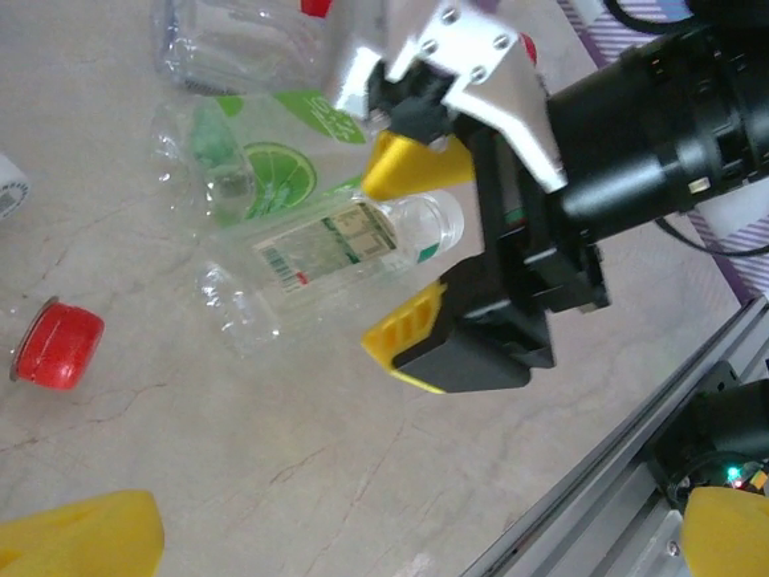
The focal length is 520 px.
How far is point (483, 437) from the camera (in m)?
0.323
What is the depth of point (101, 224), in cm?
24.3
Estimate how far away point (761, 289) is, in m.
0.681
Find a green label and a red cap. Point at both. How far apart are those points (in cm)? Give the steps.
Green label: at (310, 106), depth ≈ 26.7 cm
Red cap: at (60, 344), depth ≈ 17.9 cm
Gap in the image plane ≈ 13.7 cm
Depth gap = 26.7 - 17.9 = 8.8 cm
Distance = √(gap in the image plane² + depth gap²) = √(13.7² + 8.8²) = 16.3 cm
